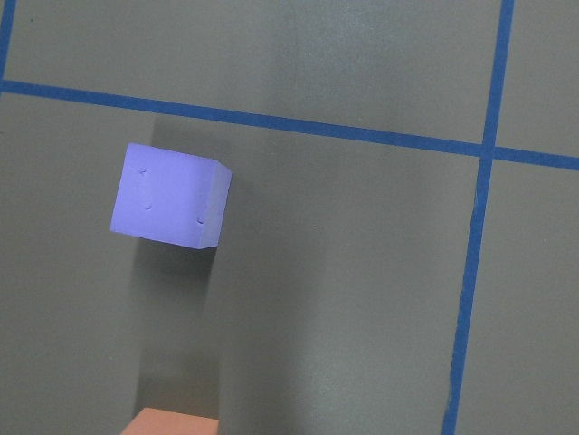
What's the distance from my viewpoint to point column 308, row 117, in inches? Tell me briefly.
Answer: The depth of point column 308, row 117 is 13.2 in.
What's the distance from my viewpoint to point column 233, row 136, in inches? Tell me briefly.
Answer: The depth of point column 233, row 136 is 13.2 in.
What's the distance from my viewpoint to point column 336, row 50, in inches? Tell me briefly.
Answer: The depth of point column 336, row 50 is 13.2 in.
